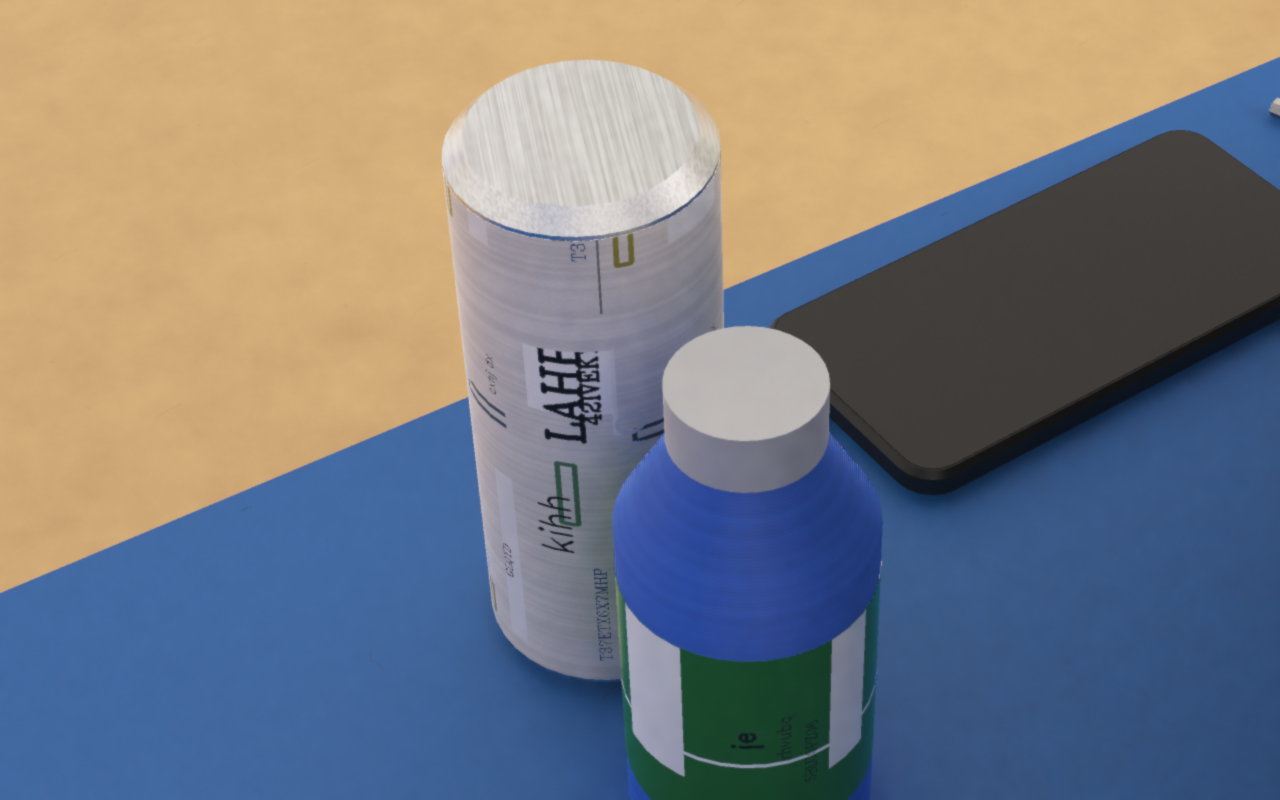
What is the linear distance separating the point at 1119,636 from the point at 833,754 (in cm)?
9.5

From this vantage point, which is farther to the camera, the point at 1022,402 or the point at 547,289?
the point at 1022,402

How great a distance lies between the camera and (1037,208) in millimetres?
649

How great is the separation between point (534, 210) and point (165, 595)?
0.165m

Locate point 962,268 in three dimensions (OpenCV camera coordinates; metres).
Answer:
(0.081, -0.033, 0.633)

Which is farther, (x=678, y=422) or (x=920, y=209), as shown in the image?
(x=920, y=209)

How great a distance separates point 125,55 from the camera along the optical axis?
5.905ft

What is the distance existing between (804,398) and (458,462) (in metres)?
0.172

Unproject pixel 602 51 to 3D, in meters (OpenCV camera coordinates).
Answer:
(-0.027, -0.248, 1.783)

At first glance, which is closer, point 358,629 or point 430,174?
point 358,629

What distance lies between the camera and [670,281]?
0.472 m

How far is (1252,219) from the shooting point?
64.3 centimetres

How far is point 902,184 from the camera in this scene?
166.2 centimetres

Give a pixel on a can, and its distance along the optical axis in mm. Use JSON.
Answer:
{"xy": [575, 323], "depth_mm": 472}

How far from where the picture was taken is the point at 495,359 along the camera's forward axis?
1.602ft

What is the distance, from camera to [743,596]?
454 millimetres

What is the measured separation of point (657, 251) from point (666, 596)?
0.064 metres

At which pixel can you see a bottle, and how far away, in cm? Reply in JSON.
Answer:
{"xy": [748, 584], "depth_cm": 45.3}

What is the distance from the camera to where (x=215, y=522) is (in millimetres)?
589
